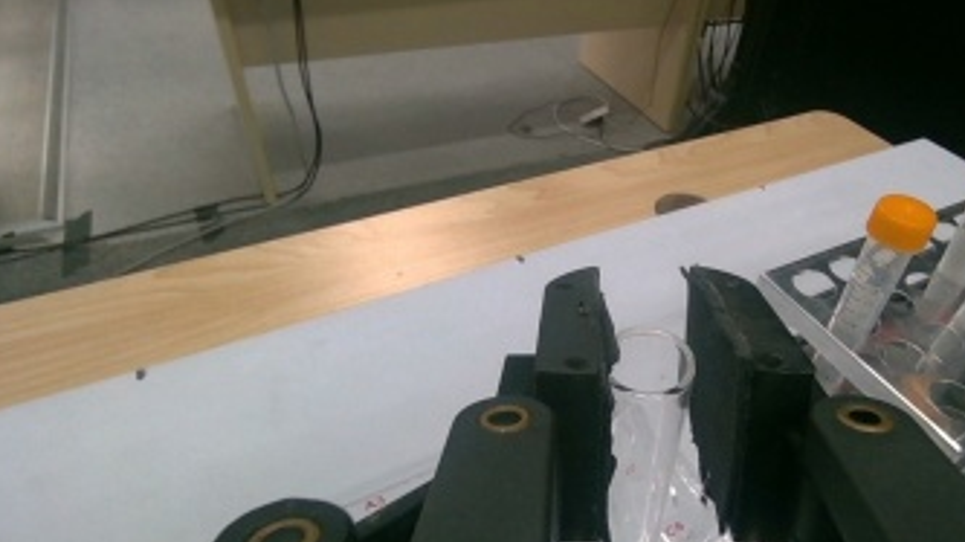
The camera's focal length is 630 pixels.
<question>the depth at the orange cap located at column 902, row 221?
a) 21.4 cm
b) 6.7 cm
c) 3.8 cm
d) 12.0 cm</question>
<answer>a</answer>
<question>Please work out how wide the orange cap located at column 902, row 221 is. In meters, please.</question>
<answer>0.019 m</answer>
